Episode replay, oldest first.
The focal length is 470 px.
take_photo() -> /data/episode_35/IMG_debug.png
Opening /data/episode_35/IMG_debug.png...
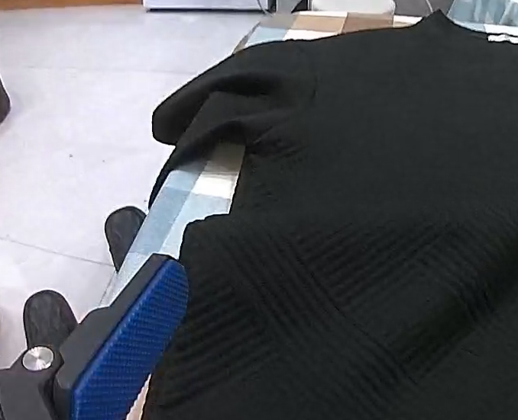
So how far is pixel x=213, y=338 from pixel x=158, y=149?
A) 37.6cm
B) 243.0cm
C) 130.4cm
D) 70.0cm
C
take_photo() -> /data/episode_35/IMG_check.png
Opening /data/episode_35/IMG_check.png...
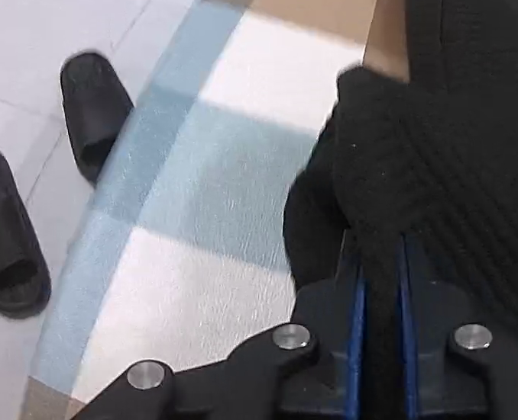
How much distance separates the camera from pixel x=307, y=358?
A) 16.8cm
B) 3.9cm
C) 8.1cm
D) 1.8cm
C
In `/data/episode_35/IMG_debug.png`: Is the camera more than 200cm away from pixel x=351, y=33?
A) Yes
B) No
B
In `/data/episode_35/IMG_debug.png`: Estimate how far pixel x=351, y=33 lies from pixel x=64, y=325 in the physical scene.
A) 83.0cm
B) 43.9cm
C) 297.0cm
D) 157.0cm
A
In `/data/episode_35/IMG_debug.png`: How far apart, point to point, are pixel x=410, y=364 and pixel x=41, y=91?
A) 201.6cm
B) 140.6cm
A
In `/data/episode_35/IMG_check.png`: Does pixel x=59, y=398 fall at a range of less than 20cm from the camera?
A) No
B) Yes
B
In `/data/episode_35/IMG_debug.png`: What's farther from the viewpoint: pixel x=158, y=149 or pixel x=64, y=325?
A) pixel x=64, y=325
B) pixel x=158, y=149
B
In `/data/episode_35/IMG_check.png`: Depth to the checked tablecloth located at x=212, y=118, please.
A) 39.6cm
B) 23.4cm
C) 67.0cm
B
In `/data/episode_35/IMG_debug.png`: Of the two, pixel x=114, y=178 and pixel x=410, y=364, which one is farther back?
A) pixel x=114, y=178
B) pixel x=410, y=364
A
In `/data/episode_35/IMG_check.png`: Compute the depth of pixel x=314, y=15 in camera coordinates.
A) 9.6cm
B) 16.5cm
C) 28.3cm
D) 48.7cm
C
